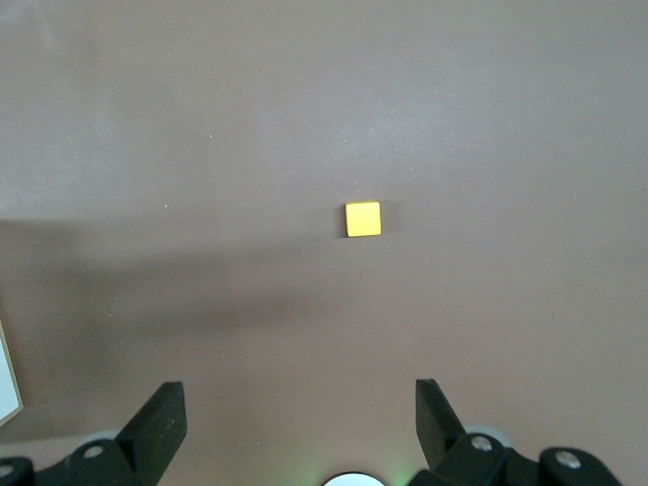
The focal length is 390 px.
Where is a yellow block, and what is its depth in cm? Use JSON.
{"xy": [362, 213], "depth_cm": 60.5}
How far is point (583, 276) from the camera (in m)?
0.658
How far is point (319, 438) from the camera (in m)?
0.716
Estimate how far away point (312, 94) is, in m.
0.618
